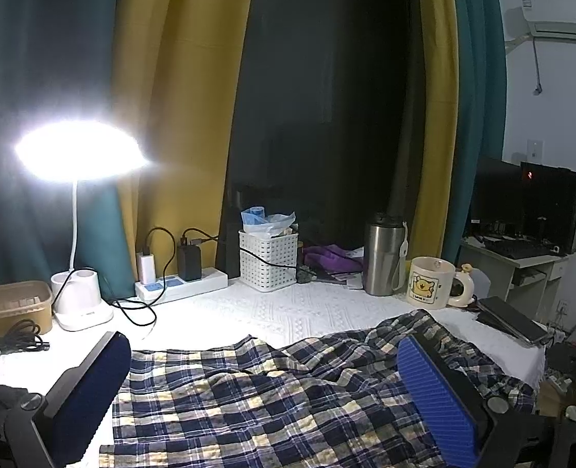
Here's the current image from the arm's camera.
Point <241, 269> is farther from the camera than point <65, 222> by 239 mm.
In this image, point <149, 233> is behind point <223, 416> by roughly 309 mm.
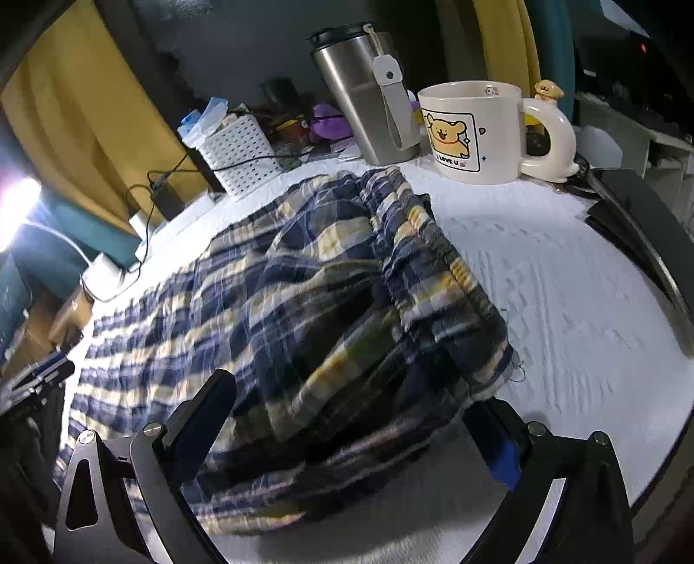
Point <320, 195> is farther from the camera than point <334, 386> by 49 mm.
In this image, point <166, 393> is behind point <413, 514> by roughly 74 mm.
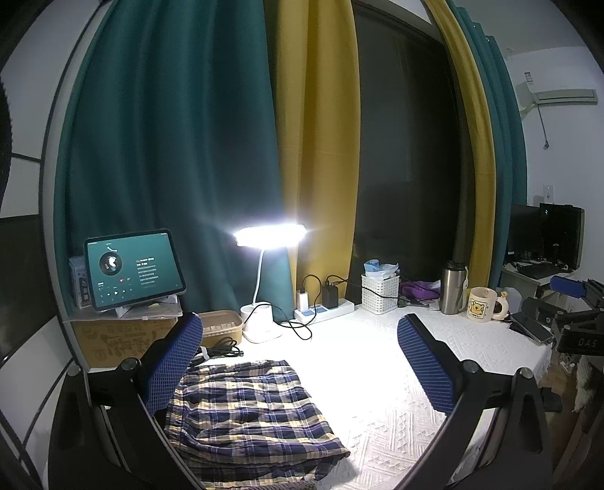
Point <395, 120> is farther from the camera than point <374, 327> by 146 mm.
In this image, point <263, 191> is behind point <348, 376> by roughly 124 mm.
